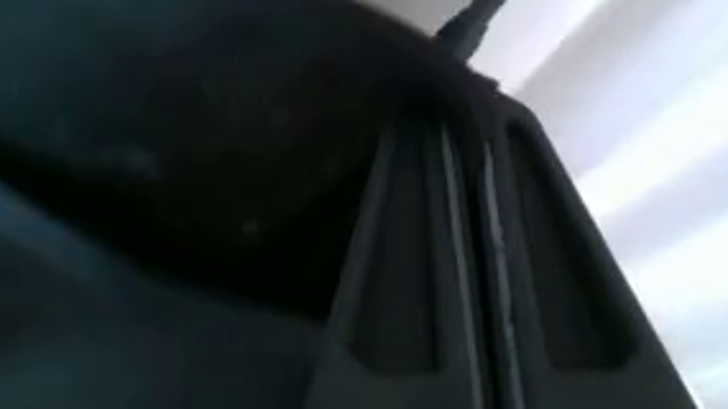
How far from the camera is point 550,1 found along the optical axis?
802mm

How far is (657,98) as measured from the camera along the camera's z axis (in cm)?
83.7

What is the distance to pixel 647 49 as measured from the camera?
0.796 meters

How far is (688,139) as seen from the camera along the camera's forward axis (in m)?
0.861

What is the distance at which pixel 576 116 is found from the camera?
0.904 m

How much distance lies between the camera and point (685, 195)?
92.4 cm

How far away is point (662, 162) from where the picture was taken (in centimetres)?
90.0

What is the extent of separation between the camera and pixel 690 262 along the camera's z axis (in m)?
0.999
